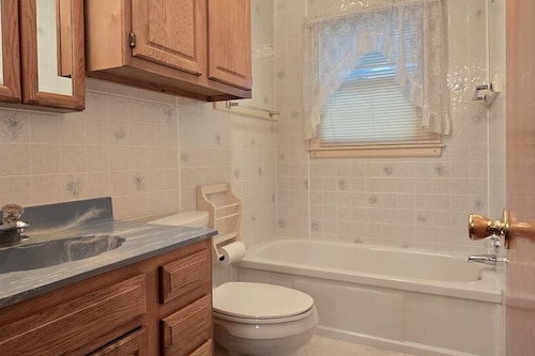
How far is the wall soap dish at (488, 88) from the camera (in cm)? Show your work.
Endpoints: (498, 74), (473, 100)
Physical span: about 20.9 cm
Span in the image = sqrt((498 - 473)^2 + (100 - 74)^2) = 36 px
Focal length: about 390 px
Distance = focal length * physical span / span in the image = 390 * 20.9 / 36 = 226.4 cm
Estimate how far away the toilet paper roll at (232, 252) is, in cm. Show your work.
Endpoints: (216, 257), (246, 248)
Physical span: about 16.9 cm
Span in the image = sqrt((246 - 216)^2 + (257 - 248)^2) = 31 px
Distance = focal length * physical span / span in the image = 390 * 16.9 / 31 = 212.6 cm
